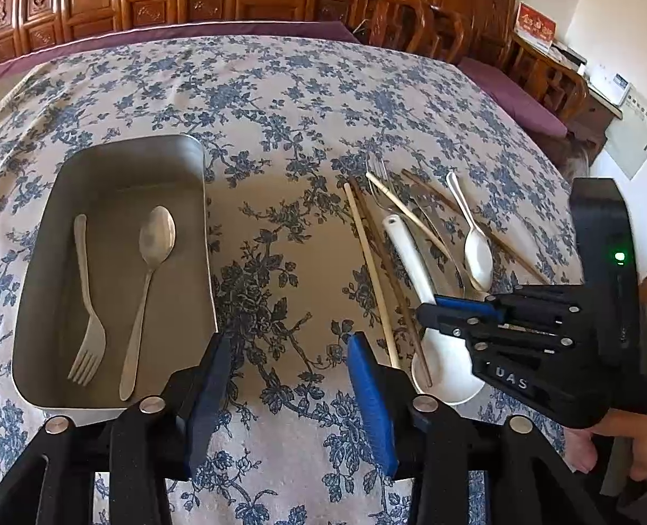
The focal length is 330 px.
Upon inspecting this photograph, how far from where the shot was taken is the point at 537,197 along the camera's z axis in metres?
0.400

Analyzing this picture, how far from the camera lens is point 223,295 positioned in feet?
0.742

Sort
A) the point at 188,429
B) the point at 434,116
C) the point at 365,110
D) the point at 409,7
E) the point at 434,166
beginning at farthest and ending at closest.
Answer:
the point at 409,7
the point at 434,116
the point at 365,110
the point at 434,166
the point at 188,429

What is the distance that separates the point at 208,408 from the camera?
0.273 ft

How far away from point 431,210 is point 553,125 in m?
1.076

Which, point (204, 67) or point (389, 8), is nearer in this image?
point (204, 67)

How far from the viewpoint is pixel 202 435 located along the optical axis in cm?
7.4

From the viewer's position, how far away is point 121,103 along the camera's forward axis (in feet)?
1.136

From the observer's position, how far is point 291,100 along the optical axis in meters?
0.404

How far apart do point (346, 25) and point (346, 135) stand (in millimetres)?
1072

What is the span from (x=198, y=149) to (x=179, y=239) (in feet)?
0.242

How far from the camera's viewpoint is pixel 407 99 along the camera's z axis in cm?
48.0

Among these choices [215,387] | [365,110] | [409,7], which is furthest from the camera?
[409,7]

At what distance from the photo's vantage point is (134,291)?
0.210 metres

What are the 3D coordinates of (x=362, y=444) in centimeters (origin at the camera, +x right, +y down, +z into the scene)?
(2.7, 11.4, 18.6)

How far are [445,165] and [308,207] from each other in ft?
0.666

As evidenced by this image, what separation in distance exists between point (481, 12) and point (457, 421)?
1737 mm

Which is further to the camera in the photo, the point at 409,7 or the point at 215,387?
the point at 409,7

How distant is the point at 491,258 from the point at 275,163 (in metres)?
0.227

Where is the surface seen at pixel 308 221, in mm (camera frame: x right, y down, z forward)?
(-12, -35, 282)

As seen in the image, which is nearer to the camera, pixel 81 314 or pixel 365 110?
pixel 81 314

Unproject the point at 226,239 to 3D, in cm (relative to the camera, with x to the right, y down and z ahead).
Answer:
(-7.6, -1.8, 25.4)

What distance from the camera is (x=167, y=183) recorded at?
26.9cm
